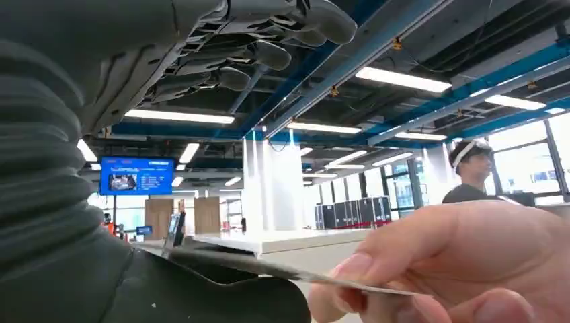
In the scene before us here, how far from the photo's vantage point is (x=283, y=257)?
0.389 meters
